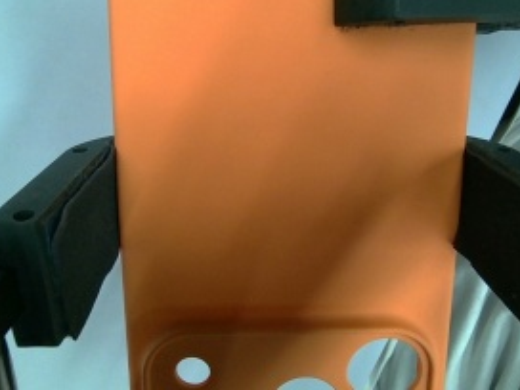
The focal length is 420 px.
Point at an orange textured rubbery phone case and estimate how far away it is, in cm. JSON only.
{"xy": [291, 117], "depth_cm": 8.3}
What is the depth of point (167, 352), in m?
0.092
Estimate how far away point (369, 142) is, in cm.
8.5
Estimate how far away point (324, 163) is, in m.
0.085
